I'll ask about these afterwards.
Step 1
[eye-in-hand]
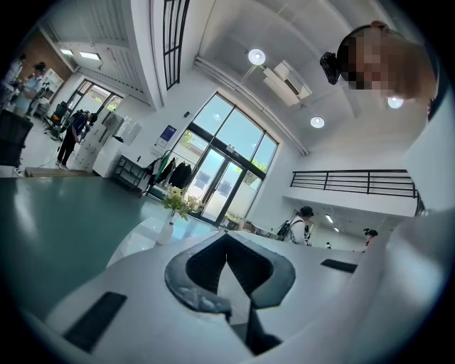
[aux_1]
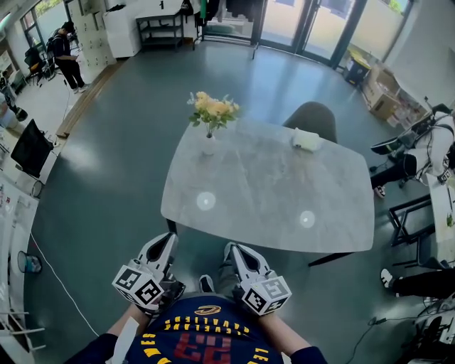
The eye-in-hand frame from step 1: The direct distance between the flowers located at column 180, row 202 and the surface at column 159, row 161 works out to 2.70 meters.
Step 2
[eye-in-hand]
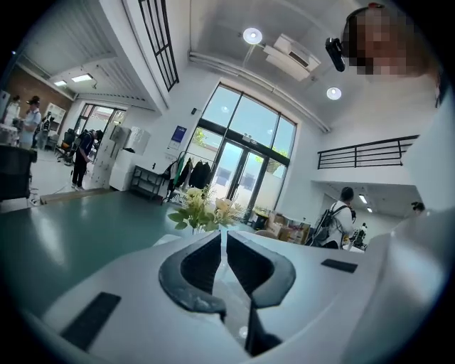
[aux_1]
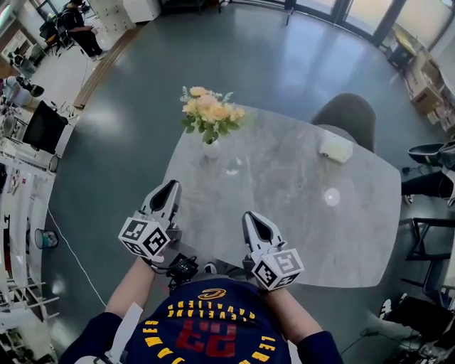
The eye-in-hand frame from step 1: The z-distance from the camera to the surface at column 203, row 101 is 3.16 meters.
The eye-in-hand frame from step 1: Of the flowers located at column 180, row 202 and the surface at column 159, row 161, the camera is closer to the flowers located at column 180, row 202.
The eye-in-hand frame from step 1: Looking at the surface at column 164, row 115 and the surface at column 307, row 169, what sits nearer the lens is the surface at column 164, row 115.
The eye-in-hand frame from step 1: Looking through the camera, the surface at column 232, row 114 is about 3.91 meters away.
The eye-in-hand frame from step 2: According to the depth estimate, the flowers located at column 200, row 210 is 0.29 meters from the camera.
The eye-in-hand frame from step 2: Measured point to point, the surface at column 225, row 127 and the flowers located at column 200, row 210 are 3.48 meters apart.
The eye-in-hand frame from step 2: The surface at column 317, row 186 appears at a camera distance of 3.77 meters.
